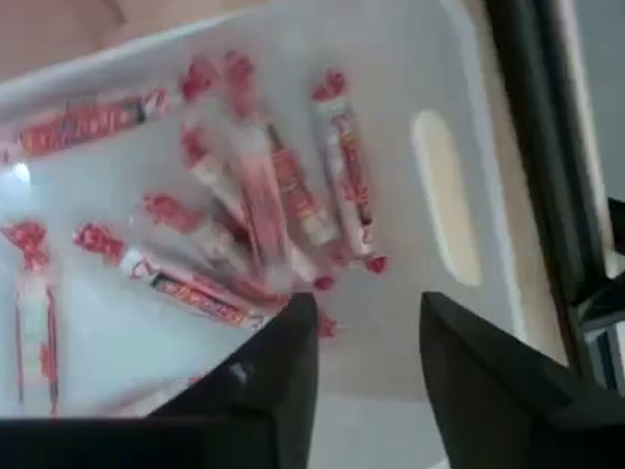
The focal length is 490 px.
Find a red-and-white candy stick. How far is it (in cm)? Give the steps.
Location: (38, 352)
Opposite edges: (17, 320), (54, 316)
Size in pixels = √((54 − 17)² + (320 − 316)²) = 37 px
Actual size ≈ 1.2 cm
Depth = focal length × actual size / size in pixels = 490 × 1.2 / 37 = 15.9 cm
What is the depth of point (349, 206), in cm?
18.8
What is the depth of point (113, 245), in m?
0.169
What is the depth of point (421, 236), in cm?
18.4
